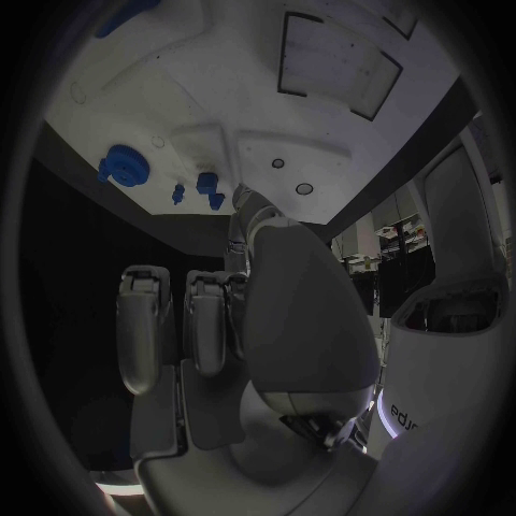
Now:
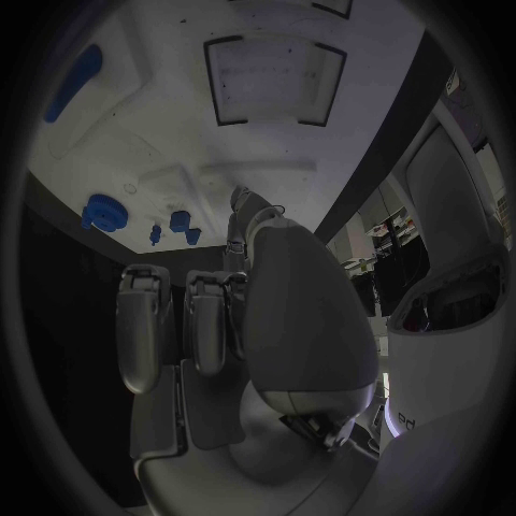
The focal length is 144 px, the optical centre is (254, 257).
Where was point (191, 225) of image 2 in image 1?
[218, 189]
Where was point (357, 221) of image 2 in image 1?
[367, 220]
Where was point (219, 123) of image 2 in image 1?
[279, 89]
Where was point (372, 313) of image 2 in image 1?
[371, 313]
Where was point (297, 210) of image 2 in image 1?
[324, 192]
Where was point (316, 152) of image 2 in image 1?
[354, 141]
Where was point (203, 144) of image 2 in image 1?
[250, 108]
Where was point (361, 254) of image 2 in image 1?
[367, 251]
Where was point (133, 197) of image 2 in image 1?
[160, 152]
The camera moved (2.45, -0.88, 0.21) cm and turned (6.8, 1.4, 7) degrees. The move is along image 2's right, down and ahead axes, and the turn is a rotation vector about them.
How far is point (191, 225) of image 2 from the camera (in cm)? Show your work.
Match in image 1: (218, 189)
Lens distortion: too large to triangulate
Estimated depth ≈ 18.5 cm
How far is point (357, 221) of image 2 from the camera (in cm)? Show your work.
Match in image 1: (367, 220)
Lens distortion: too large to triangulate
Estimated depth ≈ 139.9 cm
